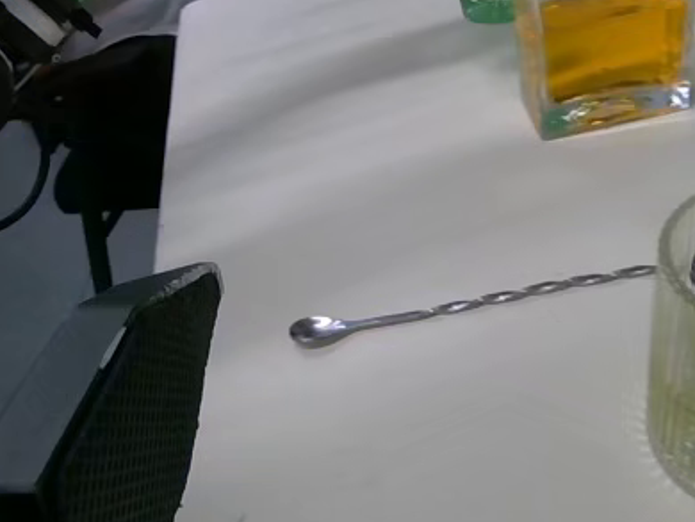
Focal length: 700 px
From where the picture was taken, pixel (645, 506) is about 240 mm away.
The distance of pixel (482, 396) from pixel (542, 4) is about 202 mm.
Measured in 3D, the distance from pixel (645, 506) to pixel (629, 16) is 241 mm.
